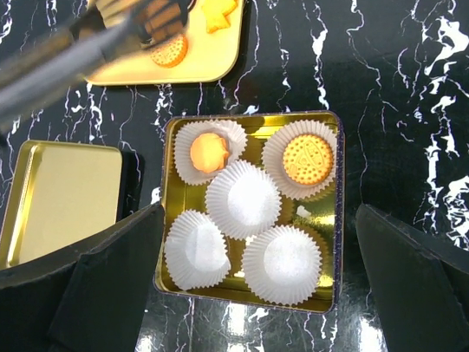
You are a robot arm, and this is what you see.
In the camera image, which one lacks the other on its left side: the shallow gold lid seen at 60,200 or the orange cookie seen at 209,152? Answer in JSON.
Answer:
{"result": "the shallow gold lid"}
Which direction, right or left, must x grow across the image so that the pale round biscuit seen at 308,159 gets a smaller x than the orange cookie seen at 209,152? Answer in JSON.
Answer:
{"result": "left"}
